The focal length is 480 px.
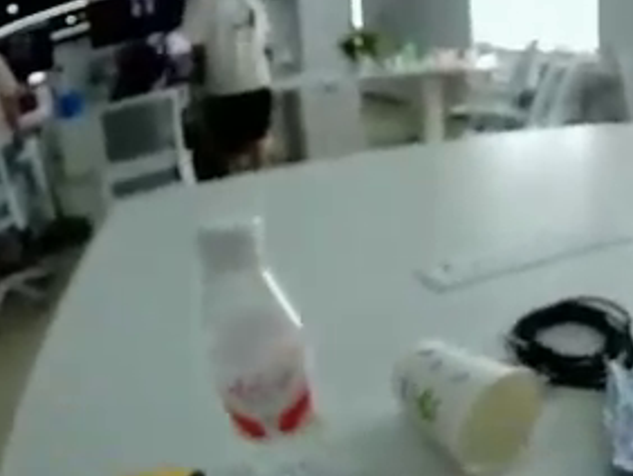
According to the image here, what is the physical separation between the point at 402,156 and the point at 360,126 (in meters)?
2.281

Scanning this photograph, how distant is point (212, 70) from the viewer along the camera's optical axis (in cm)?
242.9

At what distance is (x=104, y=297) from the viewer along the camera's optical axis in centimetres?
56.6

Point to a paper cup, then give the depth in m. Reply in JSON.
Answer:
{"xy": [468, 405], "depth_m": 0.238}

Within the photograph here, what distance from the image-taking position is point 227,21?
2.344 metres

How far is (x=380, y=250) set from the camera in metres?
0.566

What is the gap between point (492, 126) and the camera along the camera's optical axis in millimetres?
2453

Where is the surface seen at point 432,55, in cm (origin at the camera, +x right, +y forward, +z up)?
(81.7, 336.4, 140.2)

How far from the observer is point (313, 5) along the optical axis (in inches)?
204.16

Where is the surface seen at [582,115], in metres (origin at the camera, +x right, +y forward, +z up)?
(1.373, 2.191, 0.684)

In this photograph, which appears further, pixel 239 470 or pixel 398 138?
pixel 398 138

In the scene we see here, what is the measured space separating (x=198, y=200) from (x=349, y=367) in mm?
579

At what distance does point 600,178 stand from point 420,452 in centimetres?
66.2

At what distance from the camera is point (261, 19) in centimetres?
247.8

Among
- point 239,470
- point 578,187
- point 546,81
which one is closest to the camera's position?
point 239,470

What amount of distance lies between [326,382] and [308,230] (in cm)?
32.3

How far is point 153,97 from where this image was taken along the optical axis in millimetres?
2130

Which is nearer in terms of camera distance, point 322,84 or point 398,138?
point 322,84

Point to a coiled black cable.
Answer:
[571,342]

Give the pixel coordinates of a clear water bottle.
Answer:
[252, 355]

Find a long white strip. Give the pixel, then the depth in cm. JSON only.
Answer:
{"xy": [521, 261], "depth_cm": 49.1}
